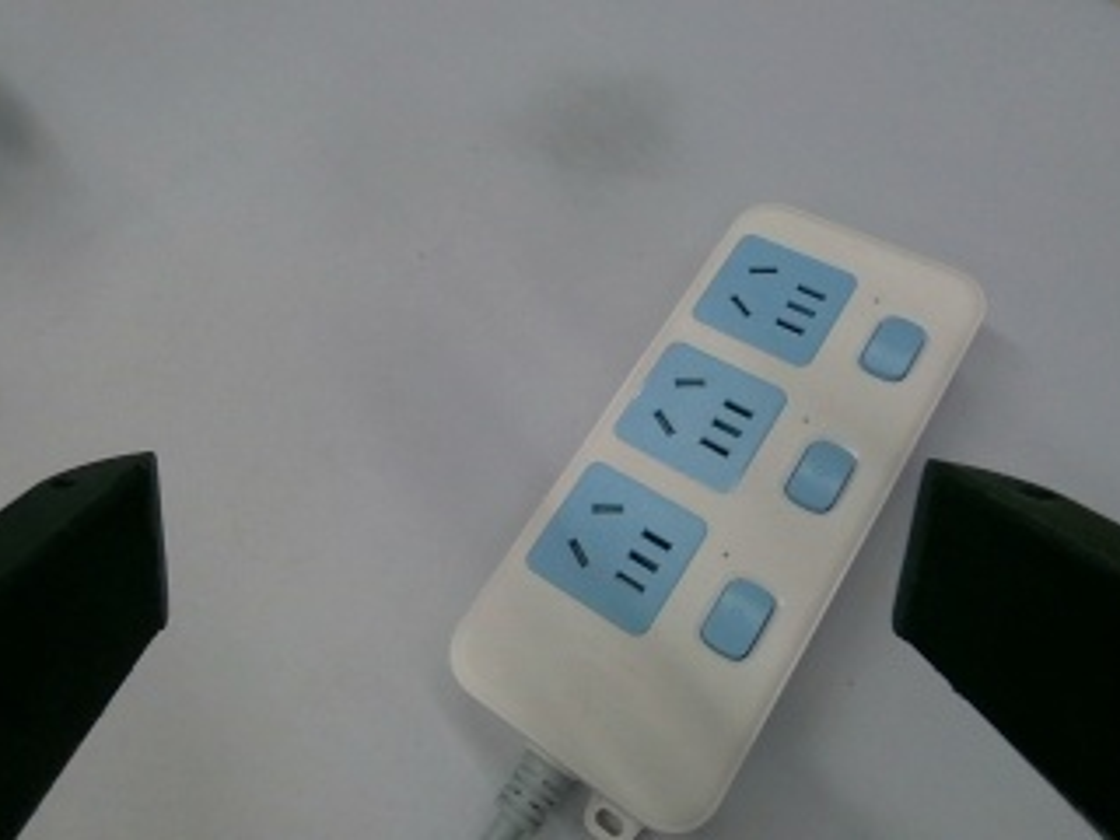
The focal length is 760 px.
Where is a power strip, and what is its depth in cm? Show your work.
Position in the image: (635, 631)
Edges: (583, 449), (835, 586)
Apparent span = √((835 - 583)² + (586 - 449)²) = 287 px
Physical span ≈ 6.7 cm
Depth = focal length × physical span / apparent span = 760 × 6.7 / 287 = 17.7 cm
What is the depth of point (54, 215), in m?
0.323
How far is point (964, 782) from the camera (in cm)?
17.7
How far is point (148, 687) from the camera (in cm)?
22.6
